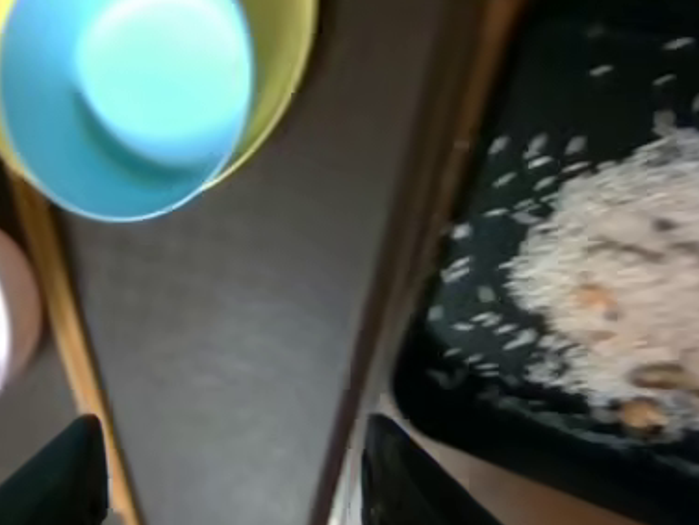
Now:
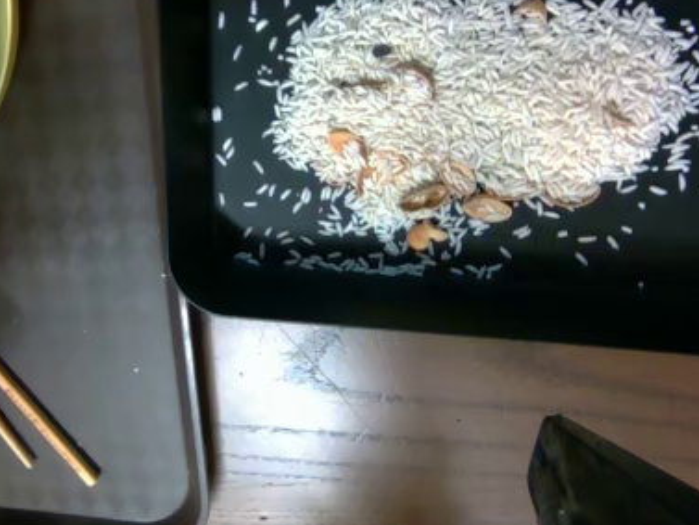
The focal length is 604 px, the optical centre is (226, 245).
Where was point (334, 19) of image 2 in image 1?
[617, 180]
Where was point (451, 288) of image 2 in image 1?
[651, 474]
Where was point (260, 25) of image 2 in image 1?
[537, 161]
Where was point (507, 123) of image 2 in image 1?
out of view
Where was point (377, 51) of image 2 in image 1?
[657, 223]
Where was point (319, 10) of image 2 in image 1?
[603, 167]
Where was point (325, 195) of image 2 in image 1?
[545, 343]
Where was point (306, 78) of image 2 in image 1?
[569, 227]
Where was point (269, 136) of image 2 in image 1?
[506, 269]
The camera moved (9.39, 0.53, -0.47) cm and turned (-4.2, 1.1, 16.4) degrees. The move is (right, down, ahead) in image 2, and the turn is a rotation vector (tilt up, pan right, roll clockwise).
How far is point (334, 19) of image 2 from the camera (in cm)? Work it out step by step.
Same point in image 1: (617, 180)
Lens distortion: small
Without the rotation = (617, 180) rotated by (4.2, -1.1, -16.4) degrees = (567, 29)
Parallax in x = 567 - 334 = 233 px
Pixels from centre = 567 - 226 = 341 px
Depth = (focal length * move right - pixels from centre * move ahead) / parallax = (604 * 9.39 - 341 * (-0.47)) / 233 = (5671.56 - (-160.27)) / 233 = 5831.83 / 233 = 25.0 cm
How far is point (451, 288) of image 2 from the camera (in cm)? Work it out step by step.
Same point in image 1: (651, 474)
Lens distortion: small
Without the rotation = (651, 474) rotated by (4.2, -1.1, -16.4) degrees = (666, 300)
Parallax in x = 666 - 451 = 215 px
Pixels from centre = 666 - 226 = 440 px
Depth = (focal length * move right - pixels from centre * move ahead) / parallax = (604 * 9.39 - 440 * (-0.47)) / 215 = (5671.56 - (-206.8)) / 215 = 5878.36 / 215 = 27.3 cm
